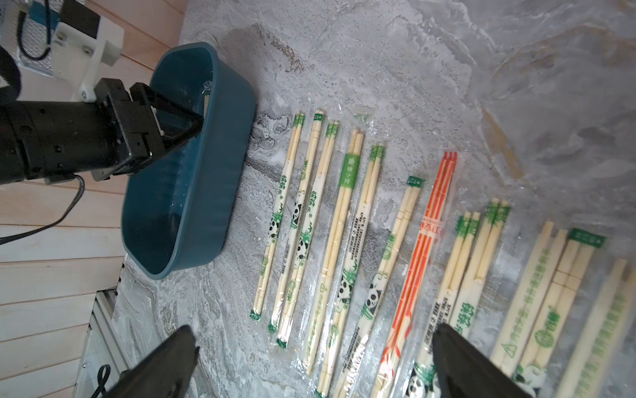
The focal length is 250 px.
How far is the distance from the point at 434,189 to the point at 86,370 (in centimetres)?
76.0

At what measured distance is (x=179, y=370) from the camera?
0.080 m

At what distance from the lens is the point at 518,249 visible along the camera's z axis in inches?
5.89

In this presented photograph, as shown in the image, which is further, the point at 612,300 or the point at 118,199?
the point at 118,199

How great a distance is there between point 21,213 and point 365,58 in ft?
1.962

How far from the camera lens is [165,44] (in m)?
0.476

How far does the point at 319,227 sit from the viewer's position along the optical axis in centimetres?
23.4

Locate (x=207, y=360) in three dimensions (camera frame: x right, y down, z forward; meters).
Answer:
(-0.134, 0.183, 0.304)

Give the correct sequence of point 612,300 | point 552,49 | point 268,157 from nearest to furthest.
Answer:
point 612,300 → point 552,49 → point 268,157

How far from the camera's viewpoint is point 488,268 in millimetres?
156

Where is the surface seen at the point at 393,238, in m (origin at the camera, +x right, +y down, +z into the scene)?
(0.056, 0.027, 0.188)

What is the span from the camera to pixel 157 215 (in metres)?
0.363

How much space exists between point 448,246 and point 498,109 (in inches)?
3.54

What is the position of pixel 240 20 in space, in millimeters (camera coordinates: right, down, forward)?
(-106, -229, 344)

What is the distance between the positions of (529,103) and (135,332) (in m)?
0.576

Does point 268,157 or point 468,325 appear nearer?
point 468,325

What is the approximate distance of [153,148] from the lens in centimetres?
22.3

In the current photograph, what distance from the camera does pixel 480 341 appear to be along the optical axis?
0.155m

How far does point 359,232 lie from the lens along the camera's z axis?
0.203 metres

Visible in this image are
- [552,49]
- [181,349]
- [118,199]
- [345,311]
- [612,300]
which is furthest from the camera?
[118,199]

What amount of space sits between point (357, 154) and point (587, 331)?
0.166 metres

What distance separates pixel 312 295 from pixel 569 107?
217 mm
